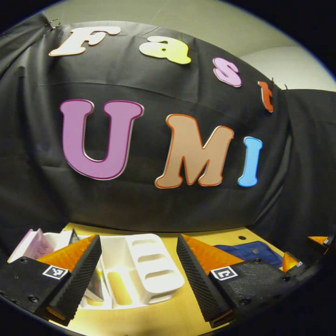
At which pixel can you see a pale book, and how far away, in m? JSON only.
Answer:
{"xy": [31, 245], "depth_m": 0.165}

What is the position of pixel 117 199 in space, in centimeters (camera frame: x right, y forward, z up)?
(-20.1, 55.8, -14.2)

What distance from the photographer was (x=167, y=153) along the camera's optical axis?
0.535 m

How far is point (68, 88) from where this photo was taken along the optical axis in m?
0.388

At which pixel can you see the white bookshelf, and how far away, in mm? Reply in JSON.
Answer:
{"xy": [141, 270], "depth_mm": 278}

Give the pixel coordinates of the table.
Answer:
[146,322]

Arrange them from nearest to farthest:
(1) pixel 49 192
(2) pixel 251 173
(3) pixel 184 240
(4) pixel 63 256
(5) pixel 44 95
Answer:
1. (4) pixel 63 256
2. (3) pixel 184 240
3. (5) pixel 44 95
4. (1) pixel 49 192
5. (2) pixel 251 173

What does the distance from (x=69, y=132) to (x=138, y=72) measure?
36.5 cm

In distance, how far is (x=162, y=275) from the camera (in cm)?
27.9

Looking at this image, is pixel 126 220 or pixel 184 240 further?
pixel 126 220

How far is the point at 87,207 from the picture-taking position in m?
0.557

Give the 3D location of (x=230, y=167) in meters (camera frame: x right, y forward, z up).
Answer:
(0.297, 0.666, 0.004)

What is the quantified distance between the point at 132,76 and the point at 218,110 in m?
0.360

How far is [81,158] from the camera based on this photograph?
0.468m

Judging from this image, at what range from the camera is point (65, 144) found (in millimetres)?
441

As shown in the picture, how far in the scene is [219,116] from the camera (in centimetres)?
53.5

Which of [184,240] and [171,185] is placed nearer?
[184,240]

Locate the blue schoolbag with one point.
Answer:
[249, 252]

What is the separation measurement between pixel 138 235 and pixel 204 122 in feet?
1.640

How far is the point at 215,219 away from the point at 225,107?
625 millimetres

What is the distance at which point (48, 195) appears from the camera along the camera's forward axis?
49.1 centimetres
